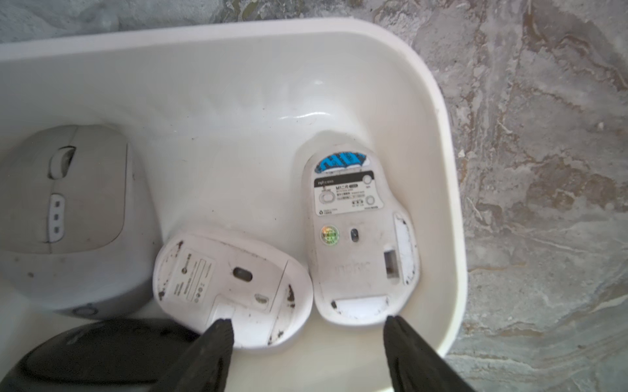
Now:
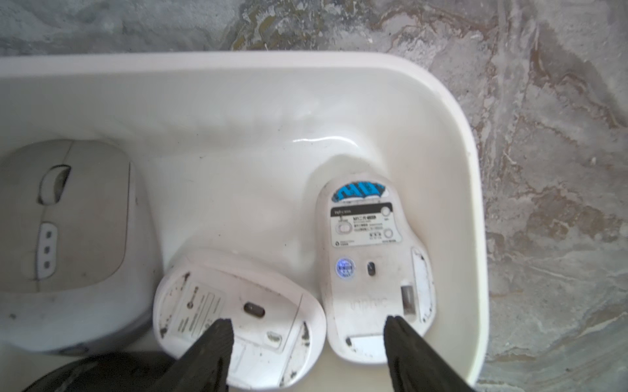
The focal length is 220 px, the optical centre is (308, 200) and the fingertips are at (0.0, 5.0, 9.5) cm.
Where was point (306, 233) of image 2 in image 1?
[293, 205]
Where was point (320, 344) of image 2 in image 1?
[307, 307]
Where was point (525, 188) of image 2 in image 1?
[523, 157]
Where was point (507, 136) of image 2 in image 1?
[501, 104]
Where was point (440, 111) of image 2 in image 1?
[408, 73]
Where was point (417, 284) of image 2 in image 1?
[399, 248]
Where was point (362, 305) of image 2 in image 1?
[346, 270]
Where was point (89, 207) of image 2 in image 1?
[92, 181]
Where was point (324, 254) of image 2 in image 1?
[309, 223]
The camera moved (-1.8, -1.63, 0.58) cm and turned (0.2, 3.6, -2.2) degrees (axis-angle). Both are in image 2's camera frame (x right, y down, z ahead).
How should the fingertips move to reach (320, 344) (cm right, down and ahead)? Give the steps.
In image 1: (307, 307)
Lens distortion: small
Without the rotation = (307, 307) rotated by (-0.2, -3.6, 2.2) degrees = (289, 308)
Parallax in y = 308 - 344 = -36 px
Pixels from centre = 308 - 200 = 108 px
Depth = (focal length · move down - pixels from centre · move ahead) / parallax = (220 · (-1.63) - 108 · 0.58) / (-36) = (-358.6 - 62.64) / (-36) = -421.24 / (-36) = 11.7 cm
Right of the camera ≈ 0.7 cm
Down from the camera ≈ 7.2 cm
Offset = (right, down, depth) - fingertips = (0.7, 7.2, 11.7) - (0.0, 5.0, 9.5) = (0.7, 2.2, 2.2) cm
Between the fingers? no
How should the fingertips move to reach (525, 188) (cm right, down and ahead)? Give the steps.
In image 1: (523, 157)
Lens distortion: small
Without the rotation = (523, 157) rotated by (-0.2, -3.6, 2.2) degrees = (499, 168)
Parallax in x = 499 - 525 = -26 px
Pixels from centre = 499 - 308 = 191 px
Depth = (focal length · move right - pixels from centre · move ahead) / parallax = (220 · (-1.8) - 191 · 0.58) / (-26) = (-396 - 110.78) / (-26) = -506.78 / (-26) = 19.5 cm
Right of the camera = (x - centre x) · depth / focal length = (525 - 308) · 19.5 / 220 = 19.2 cm
Down from the camera = (y - centre y) · depth / focal length = (188 - 200) · 19.5 / 220 = -1.1 cm
Offset = (right, down, depth) - fingertips = (19.2, -1.1, 19.5) - (0.0, 5.0, 9.5) = (19.2, -6.1, 10.0) cm
Between the fingers? no
